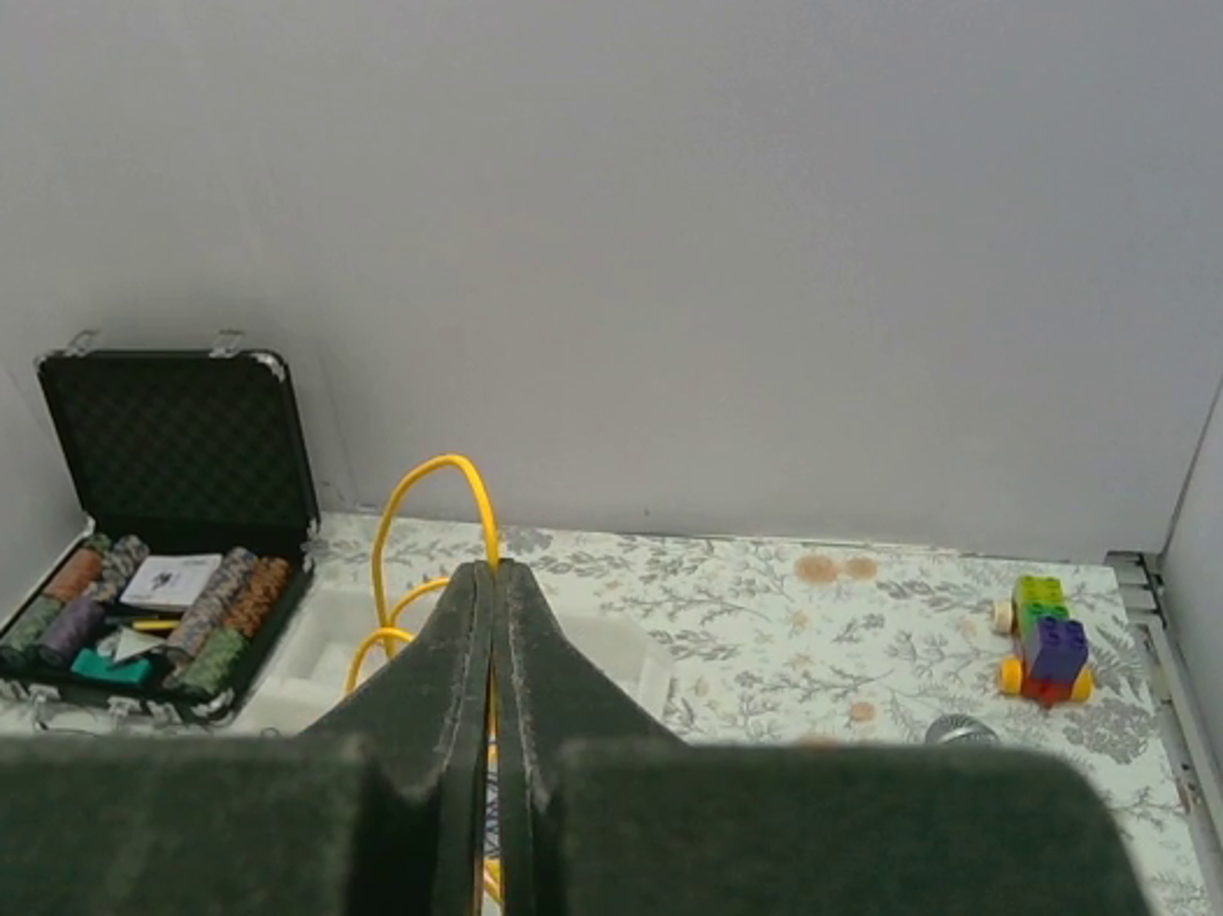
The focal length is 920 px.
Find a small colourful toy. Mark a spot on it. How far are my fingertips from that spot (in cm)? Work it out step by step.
Where the fingertips would meet: pixel (494, 583), depth ~ 14.9 cm
Small colourful toy: pixel (1047, 670), depth ~ 68.8 cm
Forward = object depth - fingertip depth = 68.8 - 14.9 = 53.9 cm
Right of the fingertips ~ 41.5 cm
Down from the fingertips ~ 13.6 cm
Distance = sqrt(forward**2 + right**2 + down**2) = sqrt(53.9**2 + 41.5**2 + 13.6**2) = 69.4 cm
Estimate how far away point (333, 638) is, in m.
0.884
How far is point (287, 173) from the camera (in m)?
0.813
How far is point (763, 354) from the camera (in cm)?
79.6
